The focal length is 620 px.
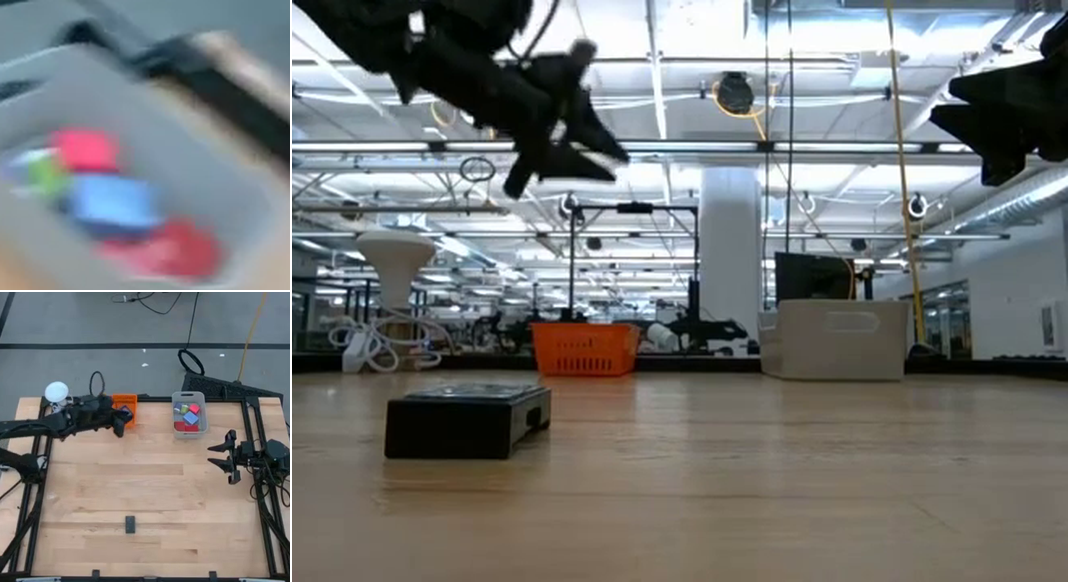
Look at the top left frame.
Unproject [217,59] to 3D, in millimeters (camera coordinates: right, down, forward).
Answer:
(76, -89, 675)

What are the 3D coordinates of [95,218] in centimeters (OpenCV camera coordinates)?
(-3.3, 4.9, 40.1)

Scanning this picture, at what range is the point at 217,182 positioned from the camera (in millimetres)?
444

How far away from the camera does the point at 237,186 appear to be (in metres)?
0.44

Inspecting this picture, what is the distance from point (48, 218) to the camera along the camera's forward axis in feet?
1.17

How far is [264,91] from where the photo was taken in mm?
658

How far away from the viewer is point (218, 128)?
605mm

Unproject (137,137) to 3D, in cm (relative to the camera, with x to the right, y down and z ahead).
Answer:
(-0.6, -0.5, 46.5)

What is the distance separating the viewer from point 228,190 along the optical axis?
440mm

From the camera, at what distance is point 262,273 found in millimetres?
466

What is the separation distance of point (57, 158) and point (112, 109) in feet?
0.23

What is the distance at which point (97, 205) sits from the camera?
0.41 metres

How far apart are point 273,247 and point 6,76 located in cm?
25.1

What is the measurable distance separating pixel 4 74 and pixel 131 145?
0.385 feet

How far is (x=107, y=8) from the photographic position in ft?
8.84
